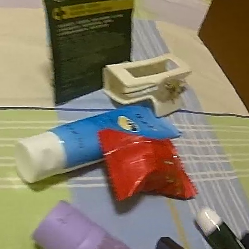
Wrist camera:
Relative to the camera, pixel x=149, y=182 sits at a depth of 20.3 centimeters.
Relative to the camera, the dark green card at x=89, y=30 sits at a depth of 25.2 centimeters.
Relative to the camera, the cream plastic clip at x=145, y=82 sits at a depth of 26.6 centimeters.
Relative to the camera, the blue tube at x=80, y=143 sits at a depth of 20.4 centimeters.
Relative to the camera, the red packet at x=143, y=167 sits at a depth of 19.6 centimeters.
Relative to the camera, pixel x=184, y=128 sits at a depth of 28.5 centimeters.
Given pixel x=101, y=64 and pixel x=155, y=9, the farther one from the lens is pixel x=155, y=9.
